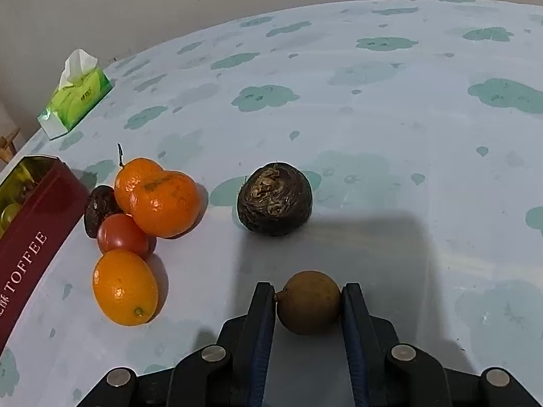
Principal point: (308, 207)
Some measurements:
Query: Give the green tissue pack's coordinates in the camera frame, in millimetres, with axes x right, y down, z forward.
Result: [-397, -228, 429]
